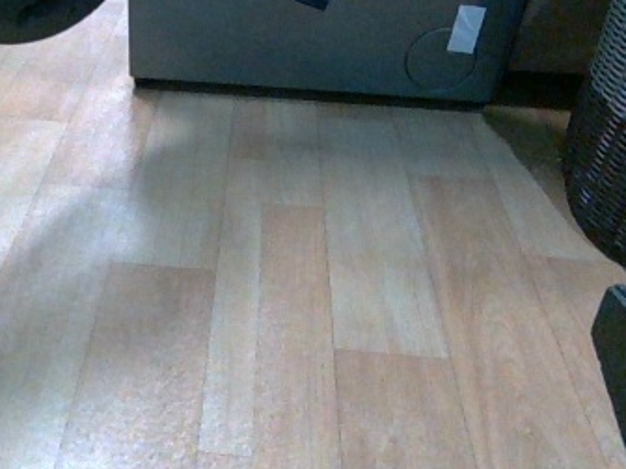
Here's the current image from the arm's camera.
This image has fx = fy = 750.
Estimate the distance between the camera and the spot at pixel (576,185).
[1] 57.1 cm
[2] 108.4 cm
[2] 108.4 cm
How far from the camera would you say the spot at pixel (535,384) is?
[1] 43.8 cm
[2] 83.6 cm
[2] 83.6 cm
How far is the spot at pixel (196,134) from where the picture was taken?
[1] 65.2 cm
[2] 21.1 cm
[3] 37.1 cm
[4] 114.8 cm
[4] 114.8 cm
